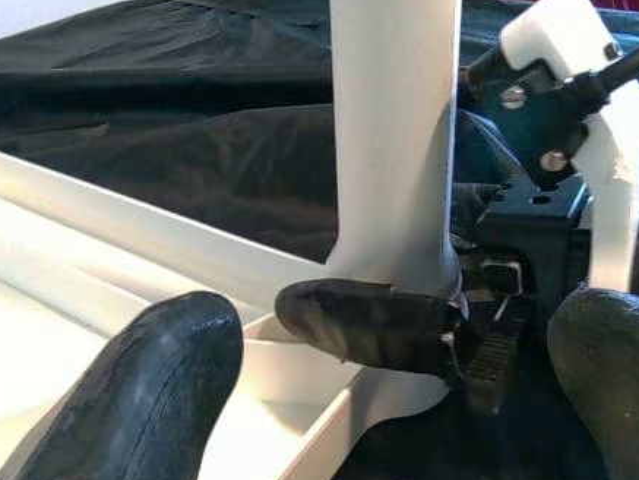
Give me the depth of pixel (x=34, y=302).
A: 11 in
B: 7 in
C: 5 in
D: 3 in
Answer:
A
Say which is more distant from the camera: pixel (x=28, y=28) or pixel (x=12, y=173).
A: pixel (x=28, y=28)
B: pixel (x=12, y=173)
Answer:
A
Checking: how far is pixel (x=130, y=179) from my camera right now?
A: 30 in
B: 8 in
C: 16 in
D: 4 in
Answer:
C
